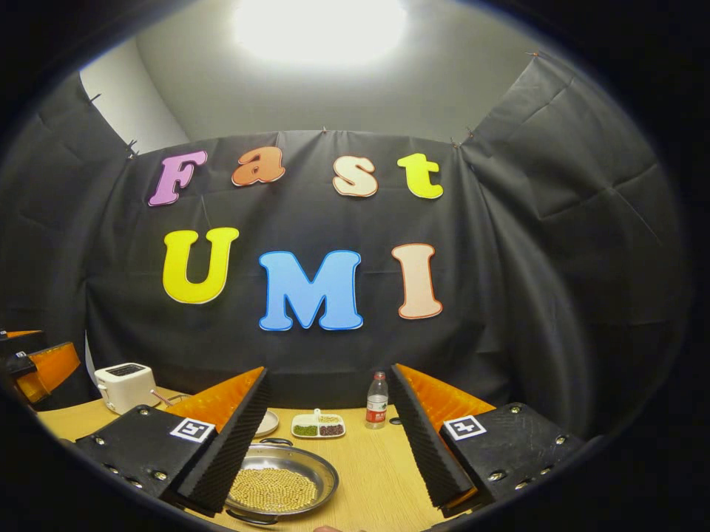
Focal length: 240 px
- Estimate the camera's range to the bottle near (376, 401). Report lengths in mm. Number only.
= 572
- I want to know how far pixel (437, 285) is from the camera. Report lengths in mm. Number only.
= 838
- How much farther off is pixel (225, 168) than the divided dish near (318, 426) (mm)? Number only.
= 298
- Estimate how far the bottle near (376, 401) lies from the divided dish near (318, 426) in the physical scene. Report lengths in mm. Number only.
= 202
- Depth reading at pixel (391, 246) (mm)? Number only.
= 857
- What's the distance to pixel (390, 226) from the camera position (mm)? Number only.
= 876
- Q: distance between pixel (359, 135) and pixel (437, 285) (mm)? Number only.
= 848
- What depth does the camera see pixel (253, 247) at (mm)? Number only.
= 797
